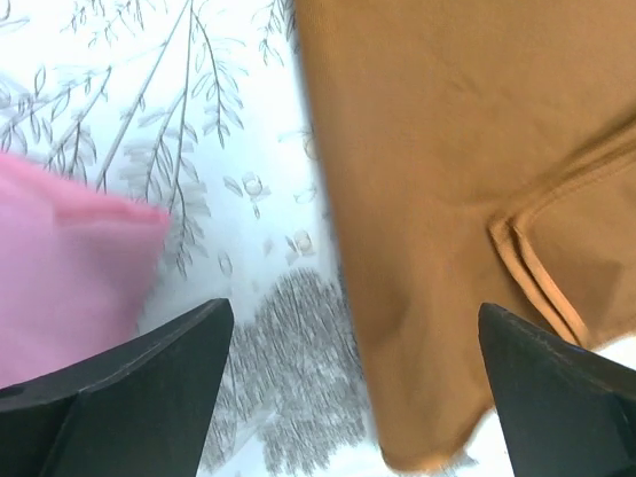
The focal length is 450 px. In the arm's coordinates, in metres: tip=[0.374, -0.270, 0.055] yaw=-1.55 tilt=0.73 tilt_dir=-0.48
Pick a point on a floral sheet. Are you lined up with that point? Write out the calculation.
Floral sheet: at (154, 90)
Where the gripper would land if lowered vertically: (322, 284)
Gap right in the image ~ -0.055 m
Gap up in the image ~ 0.070 m
Image right, in the arm's axes = (cos(yaw), sin(yaw)) = (cos(-1.55), sin(-1.55)) = (0.021, -1.000)
Image up, in the arm's axes = (-sin(yaw), cos(yaw)) = (1.000, 0.021)
Move = gap right * image right + gap up * image up = -0.055 * (0.021, -1.000) + 0.070 * (1.000, 0.021) = (0.069, 0.056) m
Goal = tip + move = (0.374, -0.270) + (0.069, 0.056) = (0.443, -0.214) m
Distance to move = sqrt(0.069**2 + 0.056**2) = 0.089 m
Lined up (within 0.02 m)? 0.089 >= 0.02, so no
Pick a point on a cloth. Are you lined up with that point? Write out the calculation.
Cloth: at (523, 135)
Where the gripper would land if lowered vertically: (322, 284)
Gap right in the image ~ 0.089 m
Gap up in the image ~ 0.058 m
Image right, in the arm's axes = (cos(yaw), sin(yaw)) = (cos(-1.55), sin(-1.55)) = (0.021, -1.000)
Image up, in the arm's axes = (-sin(yaw), cos(yaw)) = (1.000, 0.021)
Move = gap right * image right + gap up * image up = 0.089 * (0.021, -1.000) + 0.058 * (1.000, 0.021) = (0.060, -0.088) m
Goal = tip + move = (0.374, -0.270) + (0.060, -0.088) = (0.434, -0.358) m
Distance to move = sqrt(0.060**2 + (-0.088)**2) = 0.107 m
Lined up (within 0.02 m)? 0.107 >= 0.02, so no
